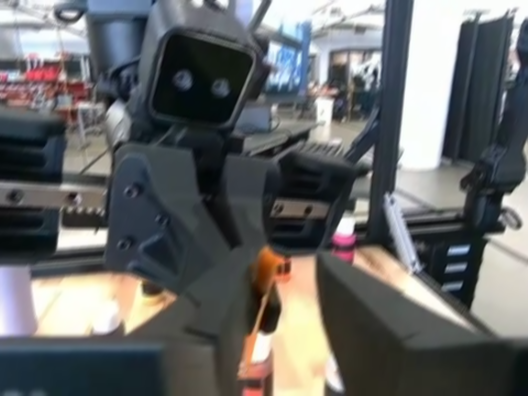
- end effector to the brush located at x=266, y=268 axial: 1 cm
